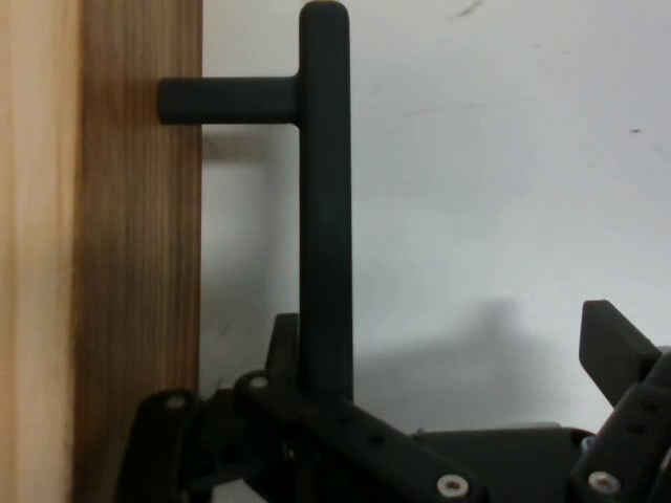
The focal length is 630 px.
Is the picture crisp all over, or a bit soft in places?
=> A bit soft in places
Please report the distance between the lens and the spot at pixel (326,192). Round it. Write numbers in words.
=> Six inches.
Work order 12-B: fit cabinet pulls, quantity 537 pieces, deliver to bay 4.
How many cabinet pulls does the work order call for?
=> 537 pieces
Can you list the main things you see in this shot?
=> Black handle, wooden piece, pale surface, black gripper
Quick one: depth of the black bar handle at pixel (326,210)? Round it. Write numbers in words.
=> Six inches.
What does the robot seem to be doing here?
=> It seems to be reaching for or gripping a black handle attached to a wooden piece.
